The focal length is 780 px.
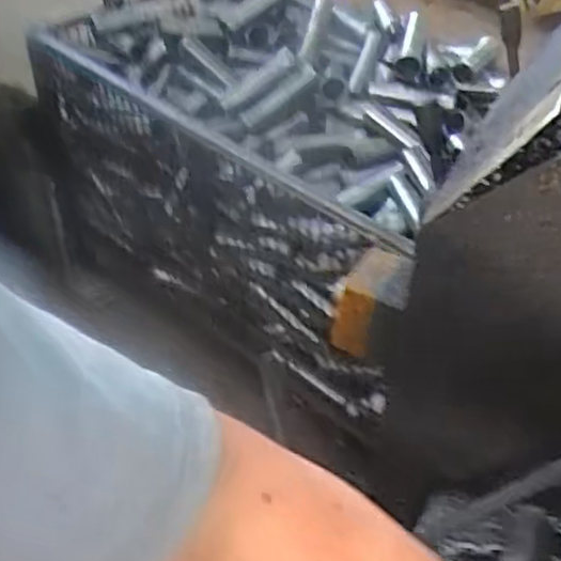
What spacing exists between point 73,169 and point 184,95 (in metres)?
0.30

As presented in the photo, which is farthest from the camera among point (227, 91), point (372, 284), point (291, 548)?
point (227, 91)

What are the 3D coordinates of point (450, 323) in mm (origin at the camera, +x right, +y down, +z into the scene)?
(141, 35, 640)

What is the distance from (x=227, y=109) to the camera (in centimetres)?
161.8

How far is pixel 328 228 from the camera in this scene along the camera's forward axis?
134.6 centimetres

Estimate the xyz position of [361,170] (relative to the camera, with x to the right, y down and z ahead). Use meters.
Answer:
(0.153, -0.208, 1.459)

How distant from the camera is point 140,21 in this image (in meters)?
1.72

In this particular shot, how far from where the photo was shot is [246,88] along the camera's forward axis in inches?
62.95

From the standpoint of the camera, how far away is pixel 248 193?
1426mm

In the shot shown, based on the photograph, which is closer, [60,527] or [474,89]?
[60,527]

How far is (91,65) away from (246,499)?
142.2 cm

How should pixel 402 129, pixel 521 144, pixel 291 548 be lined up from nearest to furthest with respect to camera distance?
pixel 291 548
pixel 521 144
pixel 402 129

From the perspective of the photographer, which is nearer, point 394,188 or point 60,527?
point 60,527

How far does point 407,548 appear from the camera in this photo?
1.044 ft

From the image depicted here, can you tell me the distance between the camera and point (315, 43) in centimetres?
170.4

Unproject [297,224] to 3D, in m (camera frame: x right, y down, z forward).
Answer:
(0.031, -0.099, 1.389)

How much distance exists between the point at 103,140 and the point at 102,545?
1.46 metres

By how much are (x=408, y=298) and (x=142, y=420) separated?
1.274 ft

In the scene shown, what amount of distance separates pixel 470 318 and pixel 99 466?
0.41 metres

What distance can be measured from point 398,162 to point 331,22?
0.42 meters

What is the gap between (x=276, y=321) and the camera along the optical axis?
1565 mm

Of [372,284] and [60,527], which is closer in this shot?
[60,527]

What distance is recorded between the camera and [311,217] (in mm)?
1360
